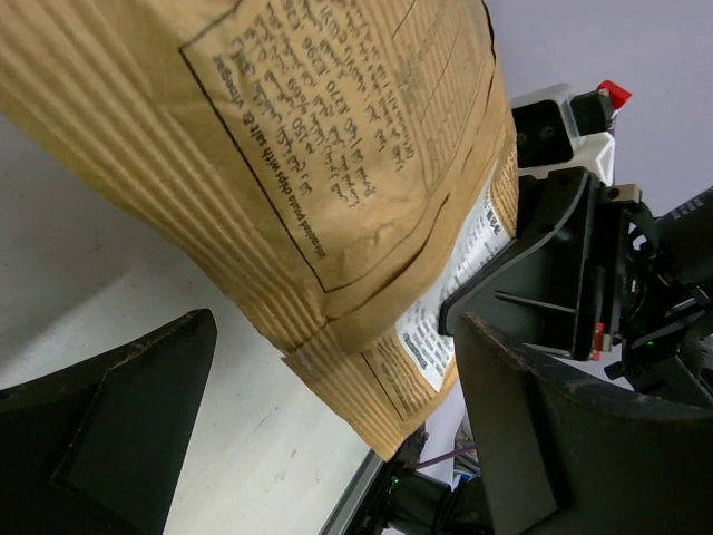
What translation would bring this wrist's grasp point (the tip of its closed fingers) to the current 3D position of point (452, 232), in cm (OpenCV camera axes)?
(4.4, -3.1, 1.3)

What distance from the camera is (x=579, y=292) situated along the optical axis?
0.733 feet

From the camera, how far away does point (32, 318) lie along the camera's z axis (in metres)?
0.142

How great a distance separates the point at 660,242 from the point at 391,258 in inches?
8.62

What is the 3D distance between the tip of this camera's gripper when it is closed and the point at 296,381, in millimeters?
154

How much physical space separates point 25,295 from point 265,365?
0.138m

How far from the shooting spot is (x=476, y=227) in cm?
20.1

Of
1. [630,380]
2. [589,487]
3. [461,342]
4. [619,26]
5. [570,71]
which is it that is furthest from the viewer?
[570,71]

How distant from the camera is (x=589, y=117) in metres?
0.257

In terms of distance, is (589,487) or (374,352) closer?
(589,487)

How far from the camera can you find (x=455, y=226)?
0.163 metres

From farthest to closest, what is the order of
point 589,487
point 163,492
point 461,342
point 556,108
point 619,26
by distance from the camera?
point 619,26
point 556,108
point 461,342
point 163,492
point 589,487

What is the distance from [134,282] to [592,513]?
0.541 feet

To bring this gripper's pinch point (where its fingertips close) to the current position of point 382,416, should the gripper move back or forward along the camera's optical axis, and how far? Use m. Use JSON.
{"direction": "forward", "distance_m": 0.026}

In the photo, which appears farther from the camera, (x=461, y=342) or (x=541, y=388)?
(x=461, y=342)

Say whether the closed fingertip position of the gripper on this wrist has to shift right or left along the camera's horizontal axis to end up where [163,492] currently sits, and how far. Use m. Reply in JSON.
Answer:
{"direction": "left", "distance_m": 0.042}

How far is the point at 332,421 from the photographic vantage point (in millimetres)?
345

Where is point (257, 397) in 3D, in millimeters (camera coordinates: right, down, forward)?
(-53, 73, 255)

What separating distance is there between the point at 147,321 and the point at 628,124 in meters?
0.486

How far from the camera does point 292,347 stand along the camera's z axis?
5.25 inches

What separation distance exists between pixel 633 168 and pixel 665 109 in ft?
0.205

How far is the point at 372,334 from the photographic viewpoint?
146 mm

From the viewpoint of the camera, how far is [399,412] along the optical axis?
0.181 meters

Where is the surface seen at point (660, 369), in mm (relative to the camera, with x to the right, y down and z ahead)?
(191, 60, 265)

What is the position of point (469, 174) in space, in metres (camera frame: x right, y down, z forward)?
(0.046, -0.037, 0.165)

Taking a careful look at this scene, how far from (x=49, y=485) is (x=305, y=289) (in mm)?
72

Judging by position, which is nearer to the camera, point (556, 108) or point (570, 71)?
point (556, 108)
